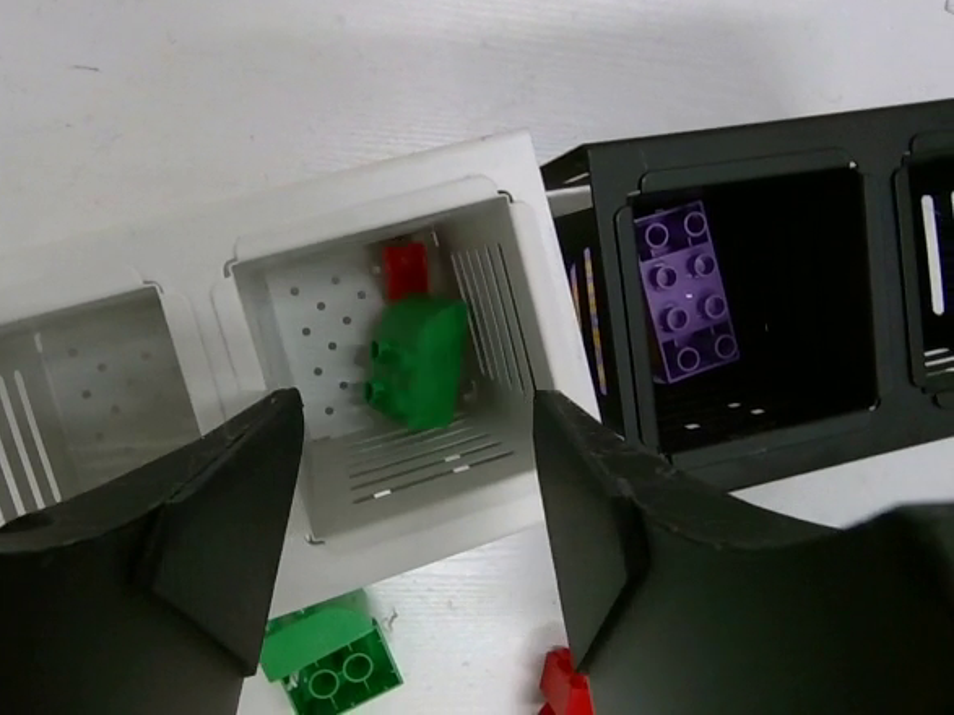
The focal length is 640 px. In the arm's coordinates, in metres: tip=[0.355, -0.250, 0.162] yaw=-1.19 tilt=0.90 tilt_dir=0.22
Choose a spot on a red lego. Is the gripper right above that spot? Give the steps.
Red lego: pixel (403, 260)
Going straight down, the gripper lands at: (369, 371)
Error right in the image ≈ 0.015 m
Error up in the image ≈ 0.045 m
Image right, in the arm's axes = (cos(yaw), sin(yaw)) = (cos(-1.19), sin(-1.19)) = (0.372, -0.928)
Image up, in the arm's axes = (-sin(yaw), cos(yaw)) = (0.928, 0.372)
Move = error right × image right + error up × image up = 0.015 × (0.372, -0.928) + 0.045 × (0.928, 0.372) = (0.047, 0.003) m
Target = tip + move = (0.355, -0.250) + (0.047, 0.003) = (0.402, -0.247) m
Length of the move = √(0.047² + 0.003²) = 0.047 m
Lined up (within 0.02 m)? 0.047 ≥ 0.02, so no
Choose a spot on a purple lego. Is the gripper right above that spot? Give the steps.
Purple lego: pixel (681, 277)
Going straight down, the gripper lands at: (369, 371)
Error right in the image ≈ 0.112 m
Error up in the image ≈ 0.036 m
Image right, in the arm's axes = (cos(yaw), sin(yaw)) = (cos(-1.19), sin(-1.19)) = (0.372, -0.928)
Image up, in the arm's axes = (-sin(yaw), cos(yaw)) = (0.928, 0.372)
Move = error right × image right + error up × image up = 0.112 × (0.372, -0.928) + 0.036 × (0.928, 0.372) = (0.075, -0.091) m
Target = tip + move = (0.355, -0.250) + (0.075, -0.091) = (0.430, -0.341) m
Length of the move = √(0.075² + (-0.091)²) = 0.118 m
Lined up (within 0.02 m)? 0.118 ≥ 0.02, so no
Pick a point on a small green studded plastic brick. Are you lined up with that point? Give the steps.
Small green studded plastic brick: pixel (421, 333)
Going straight down, the gripper lands at: (369, 371)
Error right in the image ≈ 0.017 m
Error up in the image ≈ 0.015 m
Image right, in the arm's axes = (cos(yaw), sin(yaw)) = (cos(-1.19), sin(-1.19)) = (0.372, -0.928)
Image up, in the arm's axes = (-sin(yaw), cos(yaw)) = (0.928, 0.372)
Move = error right × image right + error up × image up = 0.017 × (0.372, -0.928) + 0.015 × (0.928, 0.372) = (0.020, -0.010) m
Target = tip + move = (0.355, -0.250) + (0.020, -0.010) = (0.375, -0.260) m
Length of the move = √(0.020² + (-0.010)²) = 0.022 m
Lined up (within 0.02 m)? 0.022 ≥ 0.02, so no
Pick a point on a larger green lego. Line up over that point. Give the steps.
Larger green lego: pixel (327, 654)
Going straight down, the gripper lands at: (369, 371)
Error right in the image ≈ -0.018 m
Error up in the image ≈ -0.121 m
Image right, in the arm's axes = (cos(yaw), sin(yaw)) = (cos(-1.19), sin(-1.19)) = (0.372, -0.928)
Image up, in the arm's axes = (-sin(yaw), cos(yaw)) = (0.928, 0.372)
Move = error right × image right + error up × image up = -0.018 × (0.372, -0.928) + (-0.121) × (0.928, 0.372) = (-0.119, -0.028) m
Target = tip + move = (0.355, -0.250) + (-0.119, -0.028) = (0.236, -0.278) m
Length of the move = √((-0.119)² + (-0.028)²) = 0.122 m
Already lined up (within 0.02 m)? 0.122 ≥ 0.02, so no
